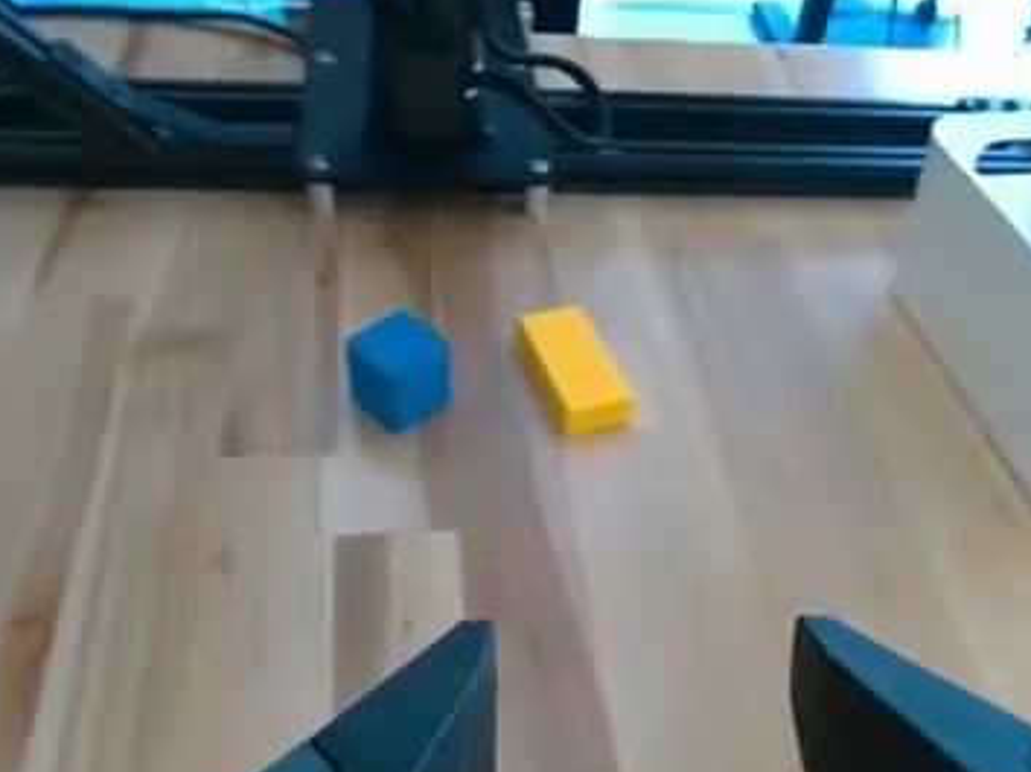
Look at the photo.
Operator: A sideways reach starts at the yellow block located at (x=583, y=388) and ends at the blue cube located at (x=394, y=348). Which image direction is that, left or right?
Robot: Left
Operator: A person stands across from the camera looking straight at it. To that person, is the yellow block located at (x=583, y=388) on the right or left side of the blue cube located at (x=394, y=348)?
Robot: Left
